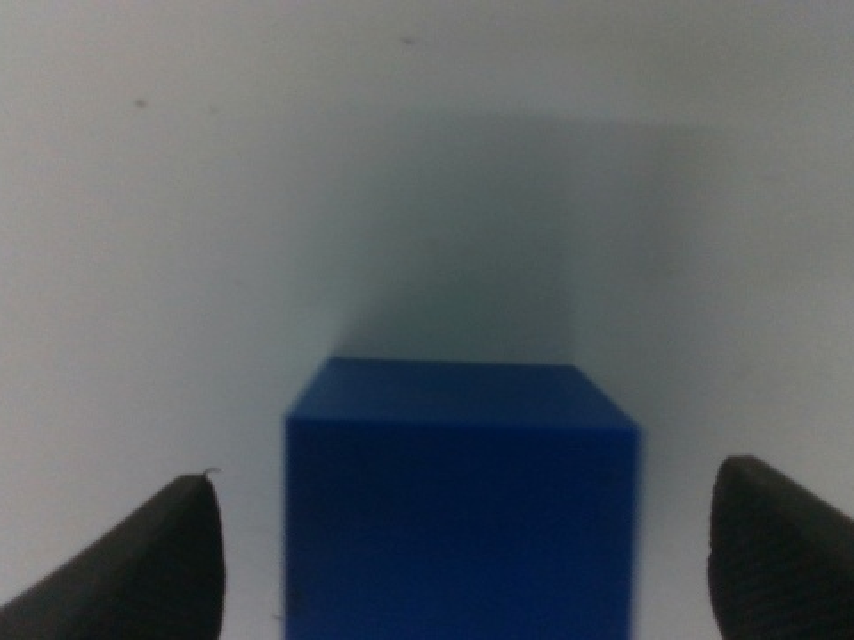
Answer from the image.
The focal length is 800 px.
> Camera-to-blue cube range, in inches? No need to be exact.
5
